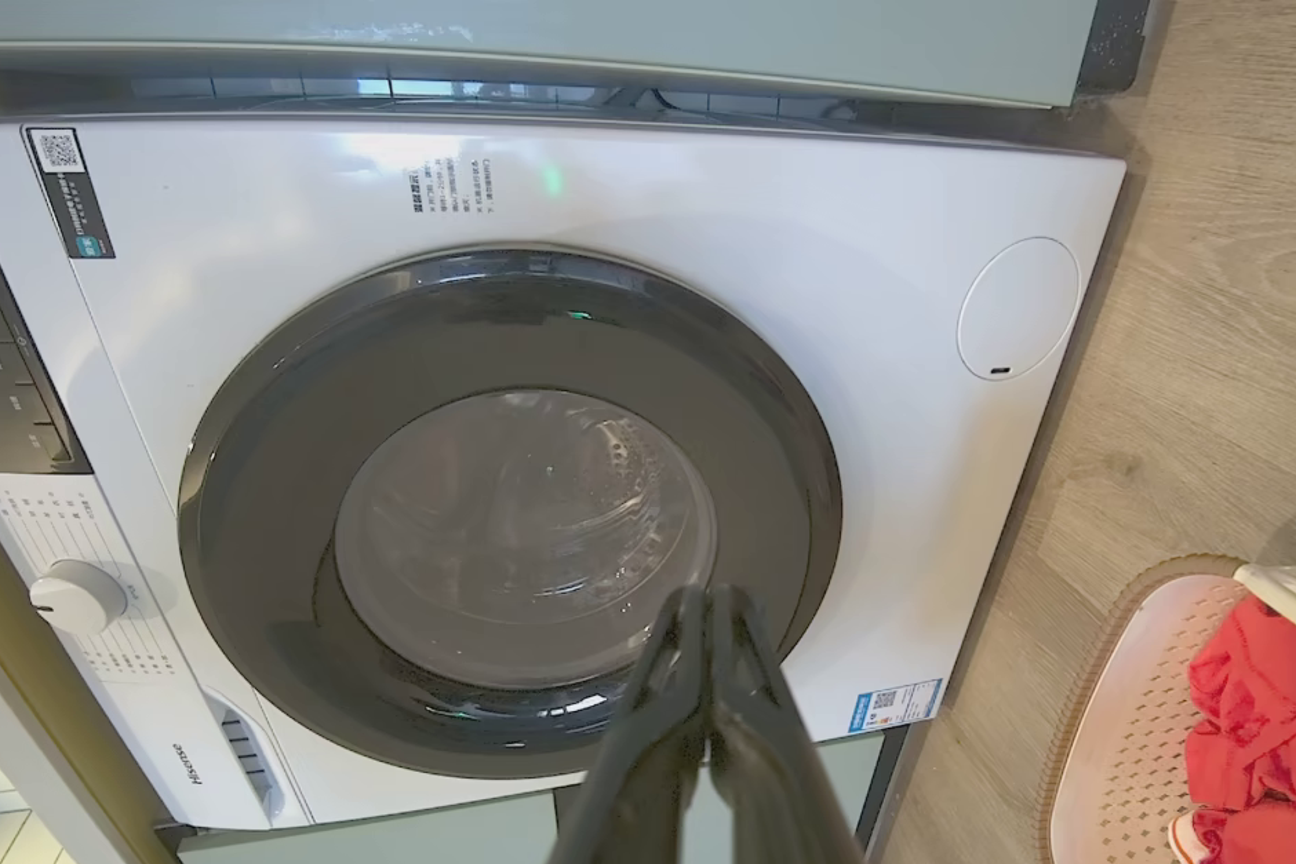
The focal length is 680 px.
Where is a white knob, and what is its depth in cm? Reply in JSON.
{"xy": [76, 594], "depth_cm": 47.4}
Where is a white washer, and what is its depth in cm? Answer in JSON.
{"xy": [419, 381], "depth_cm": 44.5}
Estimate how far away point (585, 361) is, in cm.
46.3
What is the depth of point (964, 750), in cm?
82.1
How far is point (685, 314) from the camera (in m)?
0.448
